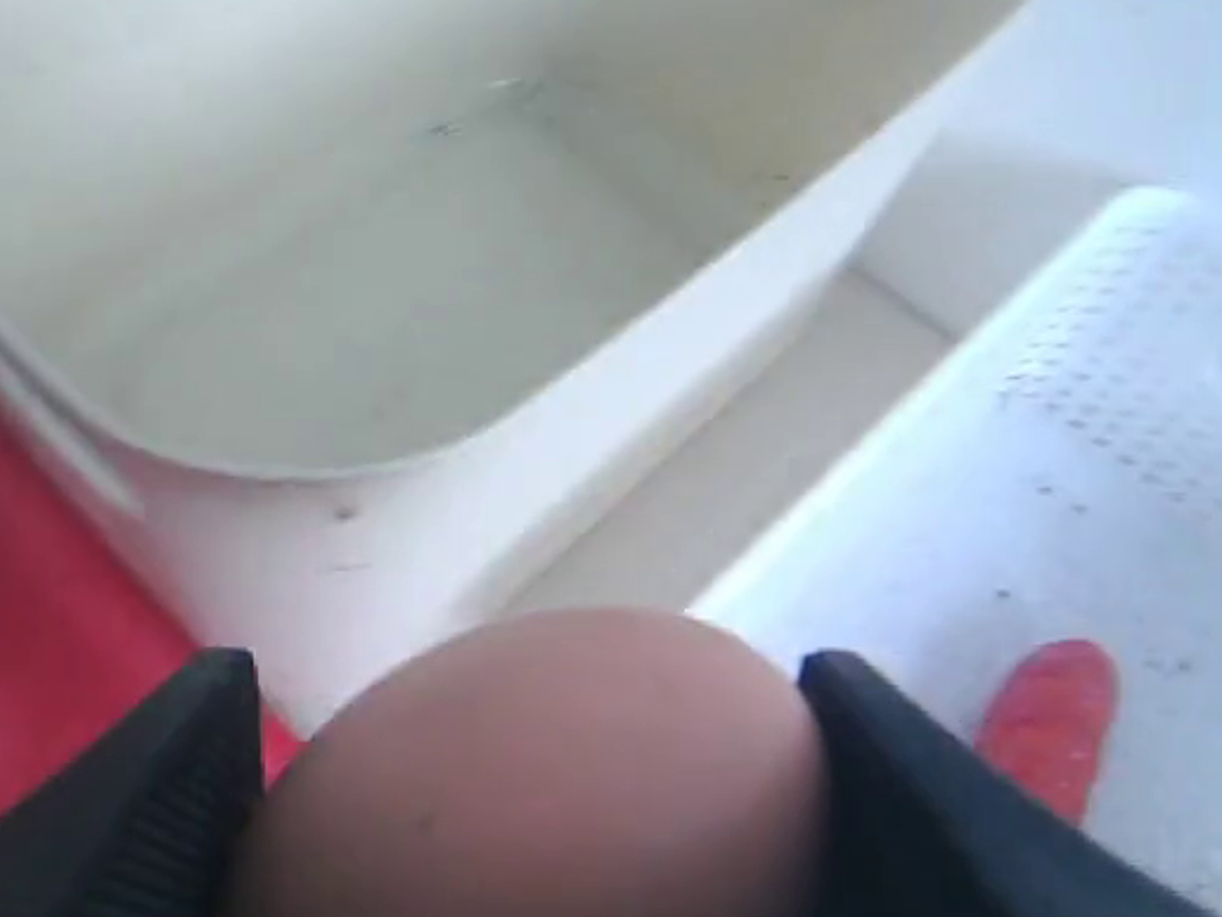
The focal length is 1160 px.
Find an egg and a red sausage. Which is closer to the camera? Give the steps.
Egg: pixel (557, 825), depth ≈ 8.8 cm
Red sausage: pixel (1047, 723), depth ≈ 28.7 cm
Depths: 8.8 < 28.7
Closer: egg
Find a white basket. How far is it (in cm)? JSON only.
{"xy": [1078, 482], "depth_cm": 35.4}
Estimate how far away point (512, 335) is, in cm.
36.6
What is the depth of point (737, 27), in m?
0.362
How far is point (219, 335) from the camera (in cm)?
35.7
